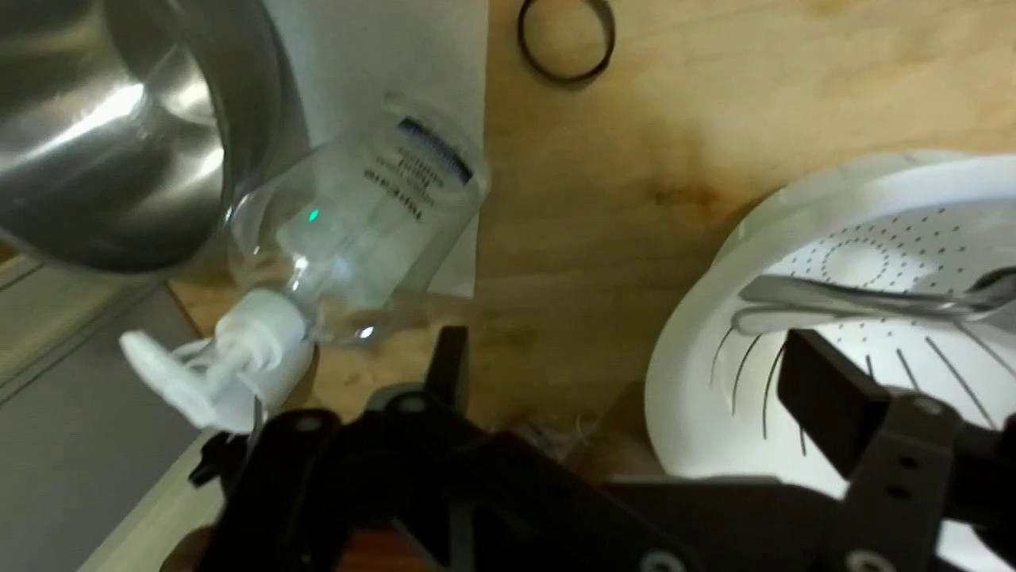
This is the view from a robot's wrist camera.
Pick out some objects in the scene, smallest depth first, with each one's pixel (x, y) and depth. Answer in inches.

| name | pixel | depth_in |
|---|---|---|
| clear plastic pump bottle | [333, 249] | 11.7 |
| white plastic colander | [925, 222] | 14.0 |
| metal utensil | [790, 302] | 14.9 |
| white paper sheet | [344, 56] | 16.1 |
| stainless steel pot | [130, 130] | 17.6 |

